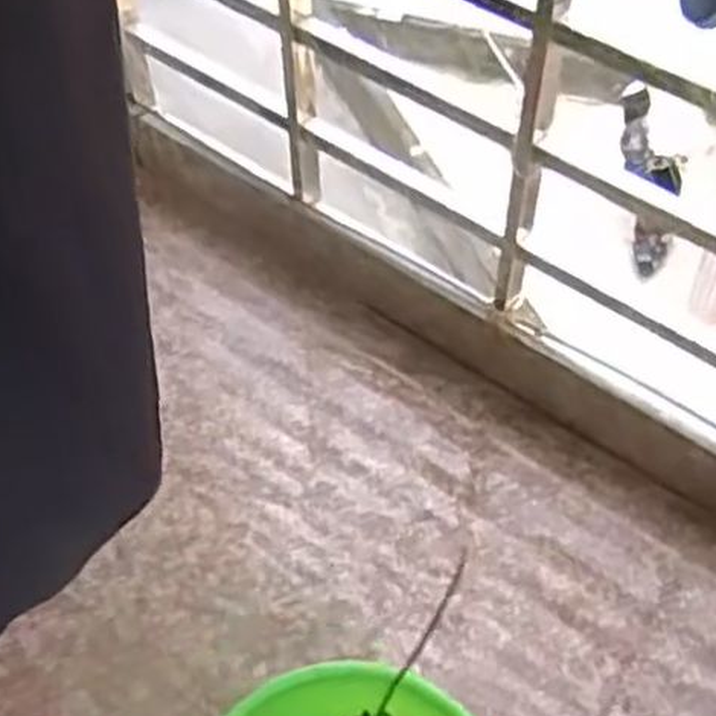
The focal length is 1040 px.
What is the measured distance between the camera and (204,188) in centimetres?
119.5

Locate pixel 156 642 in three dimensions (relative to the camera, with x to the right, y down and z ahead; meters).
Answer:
(-0.179, 0.252, 0.901)

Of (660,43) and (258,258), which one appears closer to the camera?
(660,43)

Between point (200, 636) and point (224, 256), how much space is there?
1.576 ft

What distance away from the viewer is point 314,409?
3.504ft

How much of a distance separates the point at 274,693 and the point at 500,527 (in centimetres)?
35.6

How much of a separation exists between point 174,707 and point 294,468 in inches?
10.14

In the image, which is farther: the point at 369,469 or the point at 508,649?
the point at 369,469

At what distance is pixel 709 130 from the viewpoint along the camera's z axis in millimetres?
745

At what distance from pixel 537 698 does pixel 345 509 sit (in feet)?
0.81

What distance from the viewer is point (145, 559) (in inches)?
37.35

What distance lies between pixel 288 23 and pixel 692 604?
637 mm

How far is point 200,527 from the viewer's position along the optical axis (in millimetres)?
967

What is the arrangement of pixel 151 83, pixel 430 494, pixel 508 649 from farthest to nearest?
1. pixel 151 83
2. pixel 430 494
3. pixel 508 649

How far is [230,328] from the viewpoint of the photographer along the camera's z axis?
1.12 m

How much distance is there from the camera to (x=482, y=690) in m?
0.87

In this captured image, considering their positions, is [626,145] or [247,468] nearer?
[626,145]

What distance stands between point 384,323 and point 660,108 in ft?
1.36

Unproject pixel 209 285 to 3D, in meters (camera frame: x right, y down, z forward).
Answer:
(-0.168, -0.080, 1.176)

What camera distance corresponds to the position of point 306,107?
1039 mm

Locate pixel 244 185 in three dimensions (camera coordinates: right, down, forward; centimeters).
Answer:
(-12.6, -18.9, 116.3)

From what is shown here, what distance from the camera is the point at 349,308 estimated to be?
111.6 cm

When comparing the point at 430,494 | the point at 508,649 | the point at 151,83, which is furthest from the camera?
the point at 151,83
